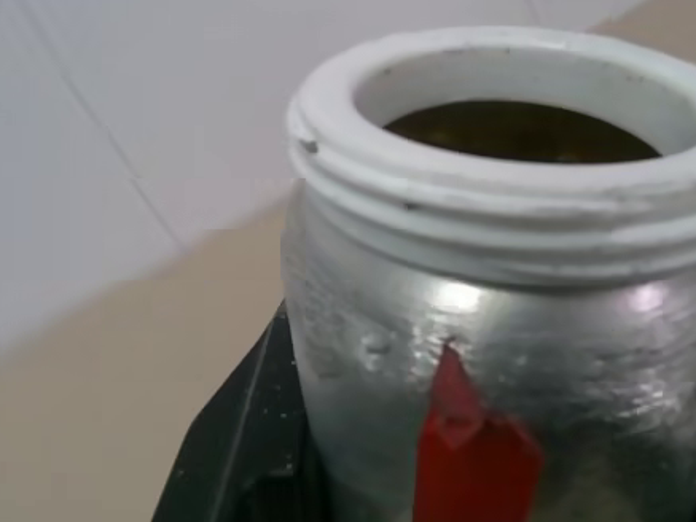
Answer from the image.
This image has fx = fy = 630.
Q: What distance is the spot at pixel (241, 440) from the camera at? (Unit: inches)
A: 2.5 inches
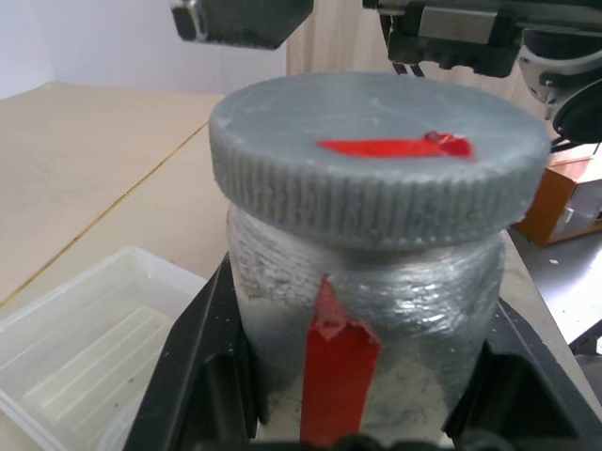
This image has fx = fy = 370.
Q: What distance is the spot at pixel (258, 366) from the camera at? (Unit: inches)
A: 2.5 inches
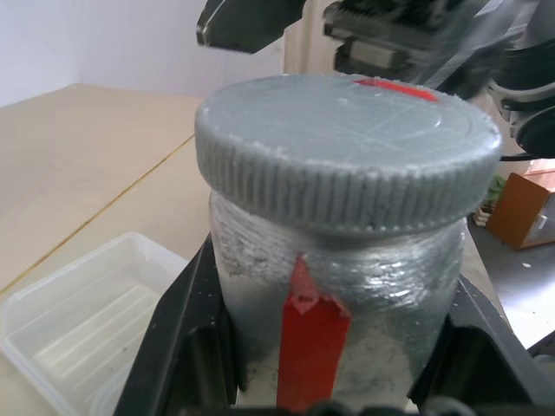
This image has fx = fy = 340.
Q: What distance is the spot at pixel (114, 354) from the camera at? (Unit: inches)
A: 8.0 inches
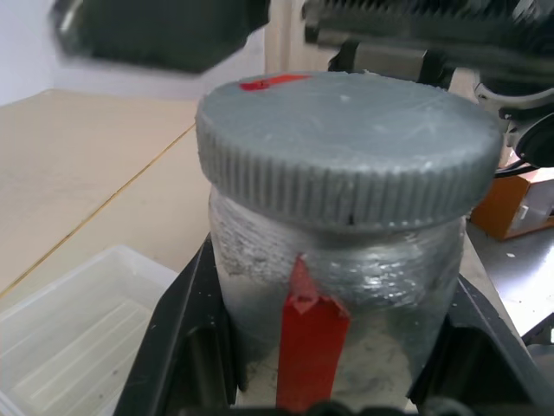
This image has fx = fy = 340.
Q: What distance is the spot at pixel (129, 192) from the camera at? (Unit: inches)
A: 14.4 inches
